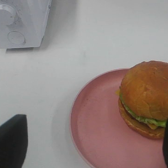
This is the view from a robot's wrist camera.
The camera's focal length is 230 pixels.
### Is the golden-bunned burger near x=156, y=97 on the gripper's right or left side?
right

### Is the golden-bunned burger near x=156, y=97 beyond where the jaws end up after a 20 cm advance along their pointing direction? Reply YES or NO.
NO

### How much more must the gripper move forward for its fingers to be level with the round pink plate near x=97, y=141? Measure in centimeters. No need to be exact.
20 cm

